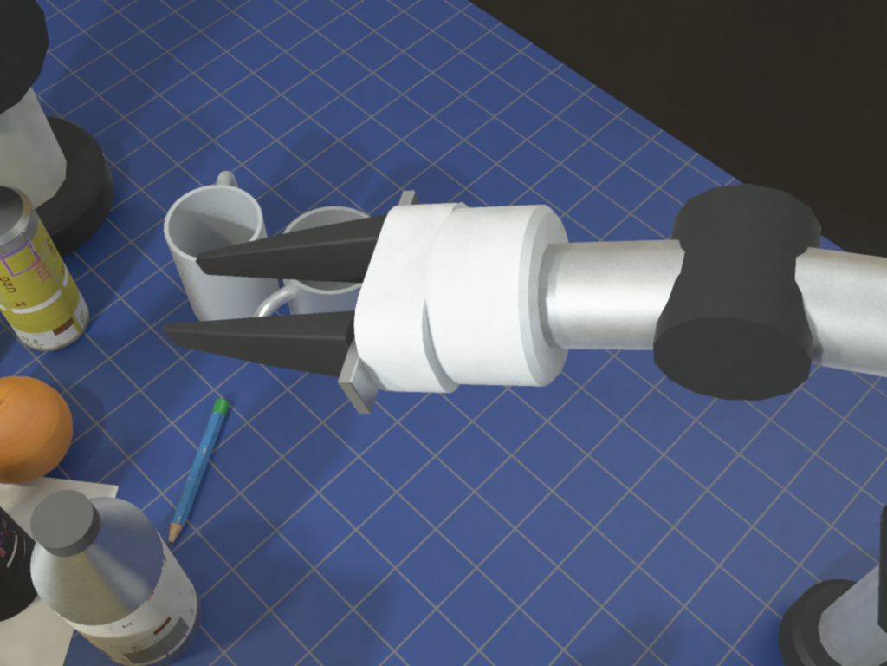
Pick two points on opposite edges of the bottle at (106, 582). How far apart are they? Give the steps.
Real size: about 6.4 cm
Endpoints: (70, 623), (155, 529)
Size in pixels = sqrt((155 - 70)^2 + (623 - 529)^2) = 127 px
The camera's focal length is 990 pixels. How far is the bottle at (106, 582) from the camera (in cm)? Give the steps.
Depth = focal length * real size / size in pixels = 990 * 6.4 / 127 = 49.9 cm
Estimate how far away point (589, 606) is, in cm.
64.1
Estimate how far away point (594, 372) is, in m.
0.731
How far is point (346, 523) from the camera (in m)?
0.669
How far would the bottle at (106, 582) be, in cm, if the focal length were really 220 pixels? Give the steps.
Depth = focal length * real size / size in pixels = 220 * 6.4 / 127 = 11.1 cm
